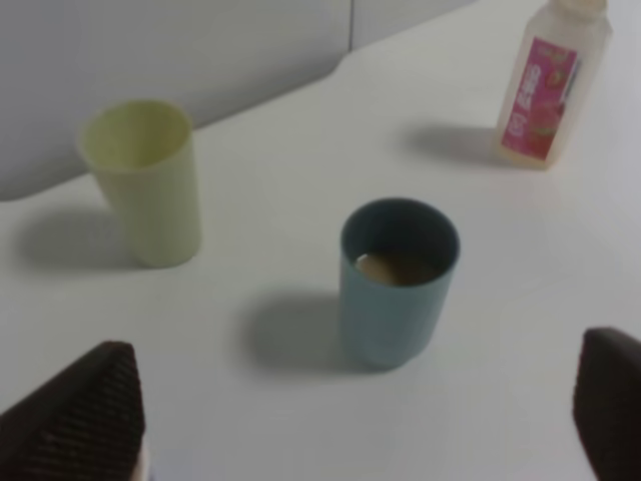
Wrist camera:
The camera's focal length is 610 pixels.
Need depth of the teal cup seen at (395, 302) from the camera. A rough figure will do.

Maybe 0.35m.

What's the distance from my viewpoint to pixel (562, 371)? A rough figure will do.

It's 0.40m away.

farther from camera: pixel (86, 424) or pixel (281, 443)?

Pixel (281, 443), I'd say.

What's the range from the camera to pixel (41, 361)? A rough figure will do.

I'd estimate 0.40m.

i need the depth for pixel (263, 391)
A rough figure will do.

It's 0.37m away.

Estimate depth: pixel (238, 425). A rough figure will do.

It's roughly 0.36m from the lens.

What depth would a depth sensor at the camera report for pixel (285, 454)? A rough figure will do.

0.34m.

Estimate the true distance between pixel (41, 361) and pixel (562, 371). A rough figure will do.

Best guess: 0.34m.

